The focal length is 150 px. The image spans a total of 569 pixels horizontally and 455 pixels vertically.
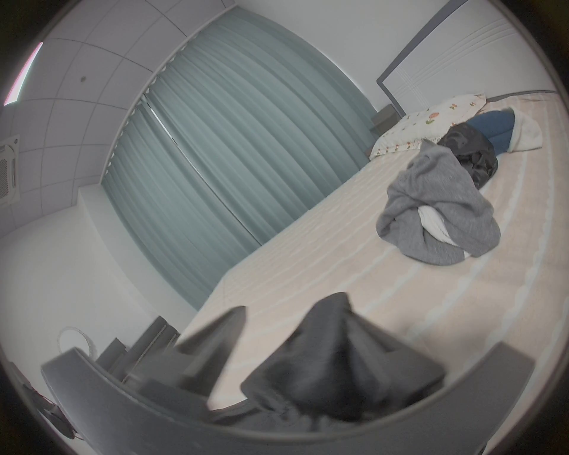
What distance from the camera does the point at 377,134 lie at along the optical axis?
116.4 centimetres

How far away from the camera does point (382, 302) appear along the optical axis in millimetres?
189

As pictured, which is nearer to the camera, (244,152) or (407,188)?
(407,188)

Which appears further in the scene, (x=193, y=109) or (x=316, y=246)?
(x=193, y=109)

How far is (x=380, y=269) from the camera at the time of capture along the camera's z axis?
0.786 feet

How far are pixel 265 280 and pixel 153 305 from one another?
2130 mm

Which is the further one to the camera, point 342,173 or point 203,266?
point 203,266

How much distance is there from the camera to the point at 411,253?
0.639 feet

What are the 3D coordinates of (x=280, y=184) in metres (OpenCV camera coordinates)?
(-0.031, -0.393, 1.359)

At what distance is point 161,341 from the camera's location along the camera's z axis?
133.6cm

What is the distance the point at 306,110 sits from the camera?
1.137 metres

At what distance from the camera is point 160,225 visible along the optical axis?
1.625 meters

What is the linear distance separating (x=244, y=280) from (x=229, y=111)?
1464 mm

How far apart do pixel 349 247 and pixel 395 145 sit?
2.338 feet

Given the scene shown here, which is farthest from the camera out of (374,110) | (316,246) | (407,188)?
(374,110)

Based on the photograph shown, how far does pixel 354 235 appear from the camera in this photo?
39.7 cm

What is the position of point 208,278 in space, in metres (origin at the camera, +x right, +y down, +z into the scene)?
(-0.962, 0.642, 1.784)

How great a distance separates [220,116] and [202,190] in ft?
2.469

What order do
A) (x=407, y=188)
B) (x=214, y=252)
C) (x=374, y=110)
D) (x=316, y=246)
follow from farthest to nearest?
1. (x=214, y=252)
2. (x=374, y=110)
3. (x=316, y=246)
4. (x=407, y=188)

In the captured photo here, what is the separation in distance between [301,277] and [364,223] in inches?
9.29

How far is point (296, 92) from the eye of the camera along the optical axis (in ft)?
3.598

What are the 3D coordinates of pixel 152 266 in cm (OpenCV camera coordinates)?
(-198.0, 57.0, 182.8)

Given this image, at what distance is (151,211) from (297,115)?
2016 mm
